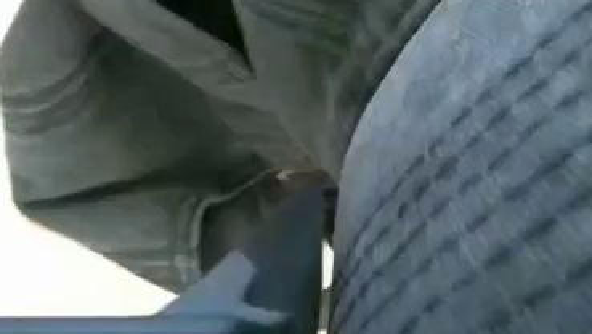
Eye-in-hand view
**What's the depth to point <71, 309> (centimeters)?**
31.0 centimetres

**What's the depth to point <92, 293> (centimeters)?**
30.4 centimetres

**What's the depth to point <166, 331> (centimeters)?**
3.7 centimetres

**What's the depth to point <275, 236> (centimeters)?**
8.0 centimetres

